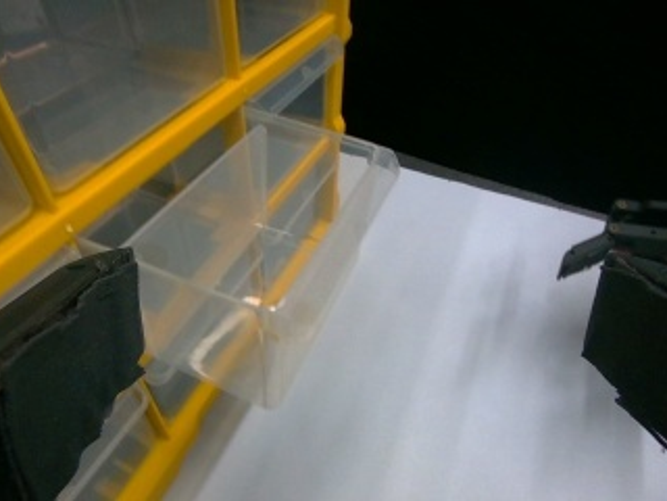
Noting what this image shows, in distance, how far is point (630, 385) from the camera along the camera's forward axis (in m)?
0.081

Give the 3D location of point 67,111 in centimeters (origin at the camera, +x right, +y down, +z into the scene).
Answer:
(-9.4, -4.9, 15.6)

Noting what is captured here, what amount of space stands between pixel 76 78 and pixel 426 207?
0.407 m

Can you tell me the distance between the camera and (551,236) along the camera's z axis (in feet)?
1.592

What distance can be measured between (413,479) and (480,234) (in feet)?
0.876

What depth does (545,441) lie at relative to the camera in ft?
1.080

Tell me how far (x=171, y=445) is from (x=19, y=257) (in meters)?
0.188

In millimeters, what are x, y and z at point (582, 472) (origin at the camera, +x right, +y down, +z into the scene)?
(172, 154, 315)

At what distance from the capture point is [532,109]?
133.1 cm

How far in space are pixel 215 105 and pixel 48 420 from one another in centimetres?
18.8

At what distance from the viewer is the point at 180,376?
289 mm

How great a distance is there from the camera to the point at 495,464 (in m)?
0.315

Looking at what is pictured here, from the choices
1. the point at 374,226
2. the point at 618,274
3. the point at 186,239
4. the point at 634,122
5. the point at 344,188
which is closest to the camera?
the point at 618,274

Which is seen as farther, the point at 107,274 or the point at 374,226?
the point at 374,226

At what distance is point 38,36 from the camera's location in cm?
13.8

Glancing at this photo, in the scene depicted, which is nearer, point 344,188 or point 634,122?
point 344,188

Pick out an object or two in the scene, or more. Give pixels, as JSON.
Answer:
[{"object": "clear drawer", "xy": [259, 268]}]

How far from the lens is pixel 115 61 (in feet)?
0.549
